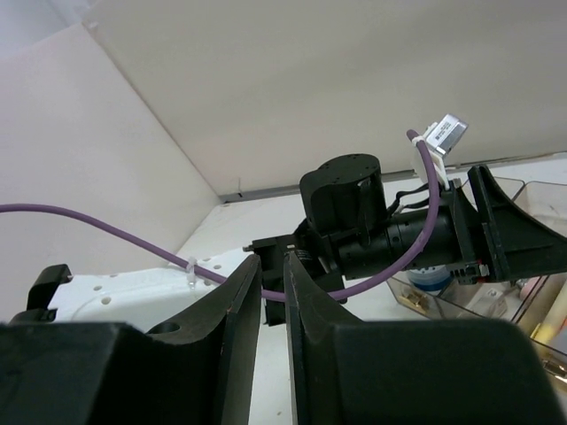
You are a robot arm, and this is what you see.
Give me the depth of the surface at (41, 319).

Depth: 0.267 m.

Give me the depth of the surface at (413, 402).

Depth: 0.029 m.

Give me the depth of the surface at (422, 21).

Depth: 0.545 m.

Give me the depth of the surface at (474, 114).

Depth: 0.611 m.

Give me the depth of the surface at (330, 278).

Depth: 0.303 m.

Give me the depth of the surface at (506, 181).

Depth: 0.489 m.

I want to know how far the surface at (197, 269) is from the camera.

The surface at (197, 269) sits about 0.310 m away.

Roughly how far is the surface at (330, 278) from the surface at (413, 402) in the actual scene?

It comes to 0.279 m.

